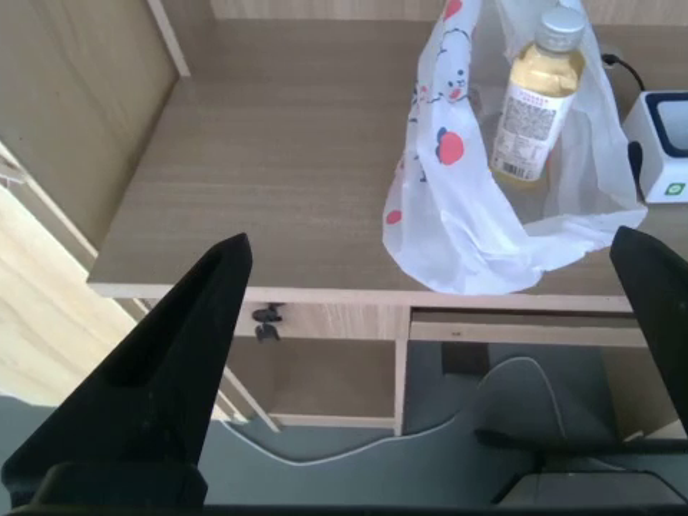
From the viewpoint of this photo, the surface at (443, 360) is 1.145 metres away.
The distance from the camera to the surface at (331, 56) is 0.682 metres.
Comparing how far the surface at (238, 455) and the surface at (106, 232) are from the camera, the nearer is the surface at (106, 232).
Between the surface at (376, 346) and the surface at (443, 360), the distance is 0.196 metres.
